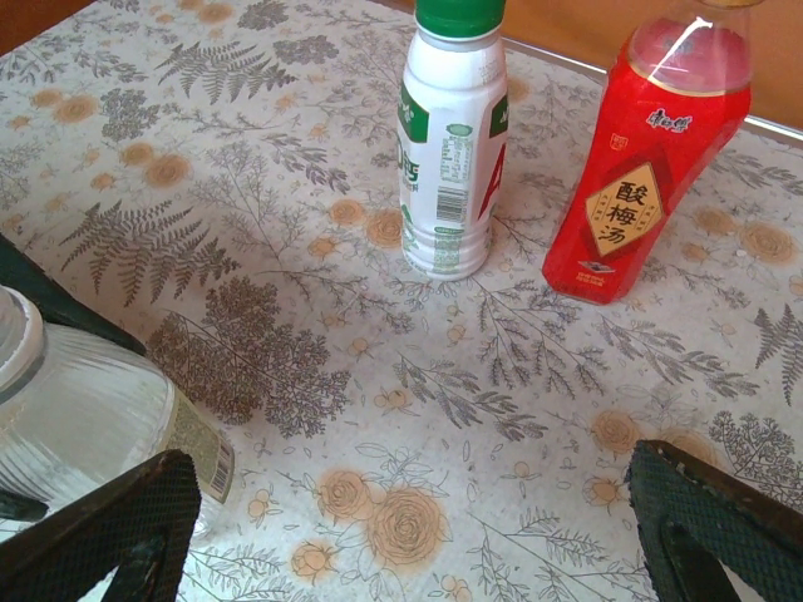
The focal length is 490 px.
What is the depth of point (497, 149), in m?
0.271
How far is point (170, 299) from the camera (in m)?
0.367
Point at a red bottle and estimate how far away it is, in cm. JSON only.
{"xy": [675, 100], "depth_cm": 20.7}
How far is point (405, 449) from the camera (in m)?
0.304
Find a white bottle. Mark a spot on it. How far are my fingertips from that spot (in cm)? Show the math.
Where the fingertips would meet: at (413, 469), depth ≈ 9.6 cm
White bottle: at (453, 100), depth ≈ 23.3 cm
Ahead = object depth − fingertip depth = 23.3 − 9.6 = 13.7 cm
Right of the fingertips ≈ 2.2 cm
Down from the fingertips ≈ -13.0 cm
Total distance = √(ahead² + right² + down²) = √(13.7² + 2.2² + (-13.0)²) = 19.0 cm
